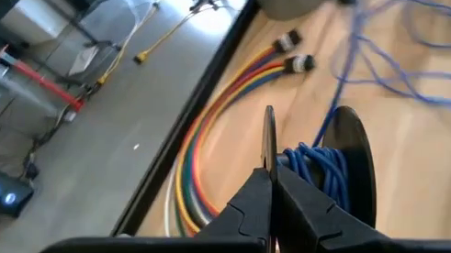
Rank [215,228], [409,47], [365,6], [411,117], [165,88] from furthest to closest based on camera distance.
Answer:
[165,88] → [365,6] → [409,47] → [411,117] → [215,228]

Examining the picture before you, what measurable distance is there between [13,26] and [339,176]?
4874 mm

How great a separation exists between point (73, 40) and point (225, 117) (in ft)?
13.135

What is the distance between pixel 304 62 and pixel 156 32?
2.784m

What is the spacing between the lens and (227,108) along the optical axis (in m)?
0.420

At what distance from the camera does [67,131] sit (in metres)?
2.684

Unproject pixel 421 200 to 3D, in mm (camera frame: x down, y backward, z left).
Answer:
(60, -227, -158)

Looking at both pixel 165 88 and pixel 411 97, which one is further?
pixel 165 88

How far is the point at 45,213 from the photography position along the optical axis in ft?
6.778

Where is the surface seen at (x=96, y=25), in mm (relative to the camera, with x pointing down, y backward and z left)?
(-1332, -4013, 1686)

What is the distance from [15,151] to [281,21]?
10.444ft

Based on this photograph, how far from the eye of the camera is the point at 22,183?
2315 mm

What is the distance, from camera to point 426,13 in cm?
32.7

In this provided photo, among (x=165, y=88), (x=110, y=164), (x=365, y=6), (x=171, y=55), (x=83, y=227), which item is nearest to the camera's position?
(x=365, y=6)

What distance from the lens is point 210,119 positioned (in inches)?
16.56

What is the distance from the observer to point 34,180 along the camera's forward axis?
8.044 ft

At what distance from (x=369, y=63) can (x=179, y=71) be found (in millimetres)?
2011

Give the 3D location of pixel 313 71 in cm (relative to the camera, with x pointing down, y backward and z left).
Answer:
(-6.9, -37.2, -11.0)

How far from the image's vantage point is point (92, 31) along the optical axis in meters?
3.953

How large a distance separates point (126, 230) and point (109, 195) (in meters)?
1.566

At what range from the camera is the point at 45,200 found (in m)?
2.159

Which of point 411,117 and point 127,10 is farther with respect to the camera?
point 127,10

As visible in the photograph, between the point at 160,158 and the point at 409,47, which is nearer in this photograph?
the point at 409,47
